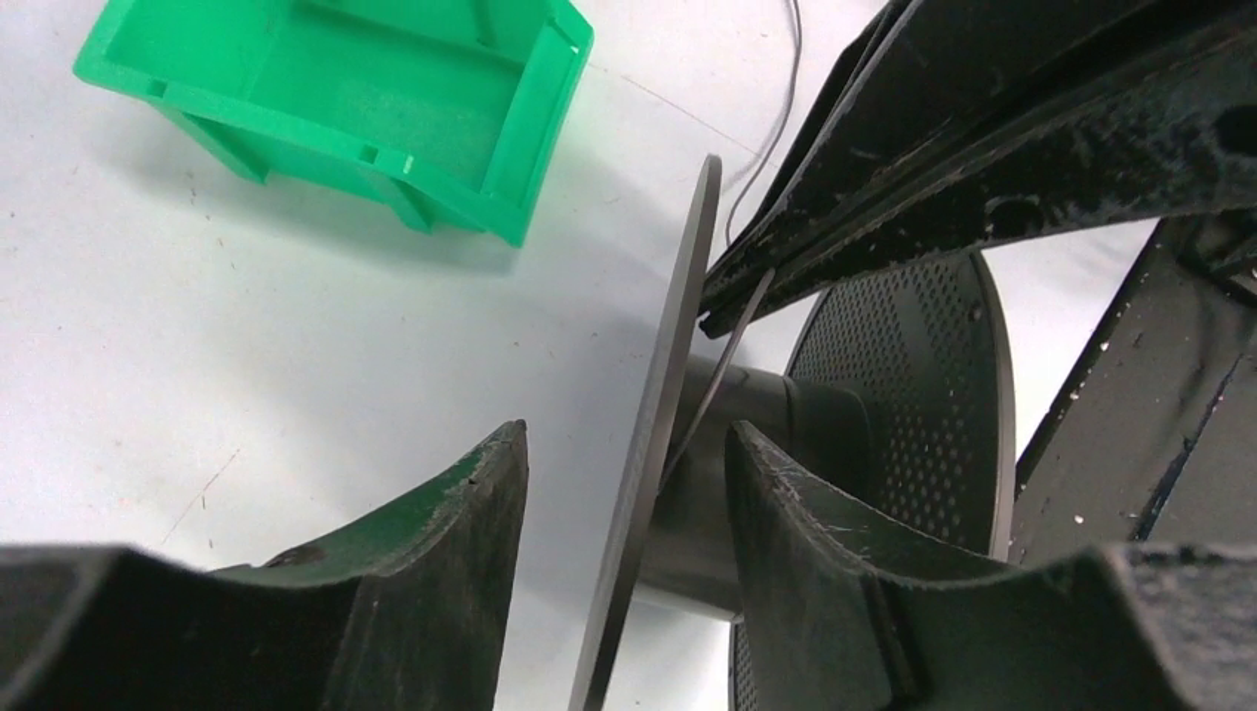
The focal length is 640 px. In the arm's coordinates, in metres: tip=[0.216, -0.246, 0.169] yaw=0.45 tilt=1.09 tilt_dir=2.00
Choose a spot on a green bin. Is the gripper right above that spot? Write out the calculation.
Green bin: pixel (395, 99)
Going straight down, the gripper lands at: (620, 470)
Error right in the image: about -0.119 m
Error up in the image: about 0.193 m
Image right, in the arm's axes = (cos(yaw), sin(yaw)) = (cos(0.45), sin(0.45)) = (0.900, 0.435)
Image up, in the arm's axes = (-sin(yaw), cos(yaw)) = (-0.435, 0.900)
Move = error right * image right + error up * image up = -0.119 * (0.900, 0.435) + 0.193 * (-0.435, 0.900) = (-0.191, 0.122) m
Target = tip + move = (0.216, -0.246) + (-0.191, 0.122) = (0.025, -0.124) m
Distance to move = sqrt((-0.191)^2 + 0.122^2) = 0.227 m
Lined up (within 0.02 m)? 0.227 >= 0.02, so no
